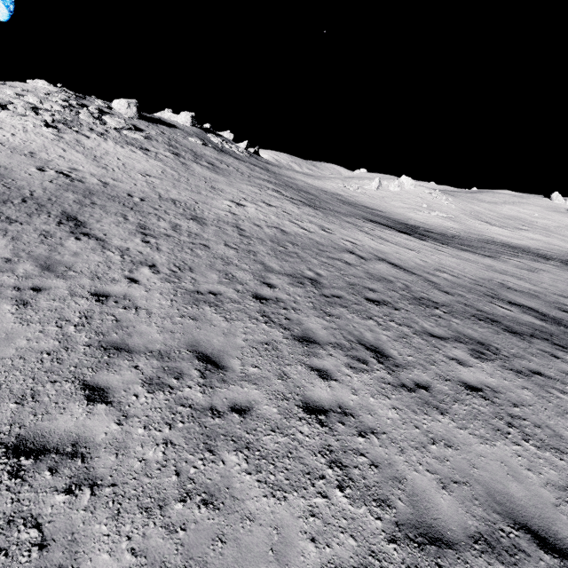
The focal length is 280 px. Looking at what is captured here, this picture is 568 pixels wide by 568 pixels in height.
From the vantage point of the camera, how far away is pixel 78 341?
5.53m

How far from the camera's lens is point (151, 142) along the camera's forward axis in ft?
103

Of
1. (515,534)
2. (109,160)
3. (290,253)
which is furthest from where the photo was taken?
(109,160)

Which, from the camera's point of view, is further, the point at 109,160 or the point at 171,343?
the point at 109,160

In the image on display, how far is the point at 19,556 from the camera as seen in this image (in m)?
2.77

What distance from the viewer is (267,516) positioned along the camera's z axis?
3.48 m

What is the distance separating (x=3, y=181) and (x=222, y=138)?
2194 inches

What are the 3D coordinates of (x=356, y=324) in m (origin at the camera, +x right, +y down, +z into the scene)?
(2.12, 1.18, 8.30)

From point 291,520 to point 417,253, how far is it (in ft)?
60.6

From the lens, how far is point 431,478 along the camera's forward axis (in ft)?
14.3

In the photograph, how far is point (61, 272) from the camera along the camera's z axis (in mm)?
7621

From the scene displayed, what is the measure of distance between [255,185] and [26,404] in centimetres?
2765

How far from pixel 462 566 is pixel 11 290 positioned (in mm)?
9523

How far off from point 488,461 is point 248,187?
2591 cm

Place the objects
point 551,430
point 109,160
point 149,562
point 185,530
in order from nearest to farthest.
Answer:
1. point 149,562
2. point 185,530
3. point 551,430
4. point 109,160

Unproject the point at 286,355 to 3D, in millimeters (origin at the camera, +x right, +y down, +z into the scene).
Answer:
(50, 1604, 6375)

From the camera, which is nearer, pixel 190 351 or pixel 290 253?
pixel 190 351

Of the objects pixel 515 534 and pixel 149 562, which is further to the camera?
pixel 515 534

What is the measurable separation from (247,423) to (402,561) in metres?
2.55

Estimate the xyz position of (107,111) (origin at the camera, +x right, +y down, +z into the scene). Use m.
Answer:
(-21.48, -21.05, 34.62)

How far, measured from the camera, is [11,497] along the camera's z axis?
3168 mm

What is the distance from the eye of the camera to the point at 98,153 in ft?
74.4

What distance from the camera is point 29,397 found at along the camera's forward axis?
14.1ft
